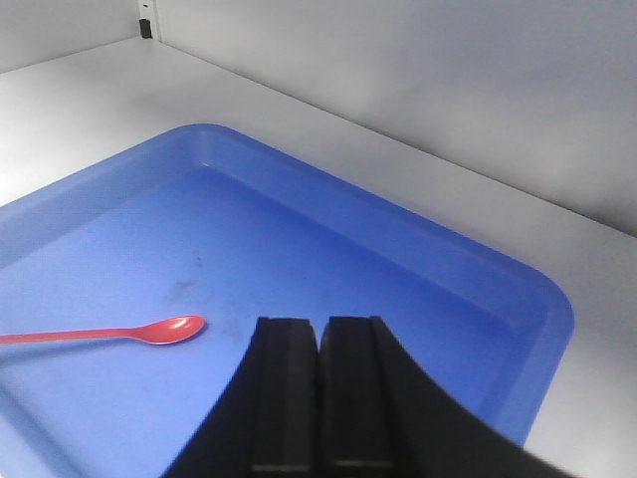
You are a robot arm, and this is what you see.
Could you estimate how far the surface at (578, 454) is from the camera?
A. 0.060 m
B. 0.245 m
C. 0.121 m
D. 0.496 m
B
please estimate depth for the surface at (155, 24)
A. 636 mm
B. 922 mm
A
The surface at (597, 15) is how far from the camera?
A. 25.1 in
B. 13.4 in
B
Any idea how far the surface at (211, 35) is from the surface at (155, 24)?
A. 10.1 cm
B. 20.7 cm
A
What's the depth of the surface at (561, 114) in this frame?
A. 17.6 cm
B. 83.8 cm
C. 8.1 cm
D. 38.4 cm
D
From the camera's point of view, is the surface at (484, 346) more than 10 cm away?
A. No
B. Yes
B
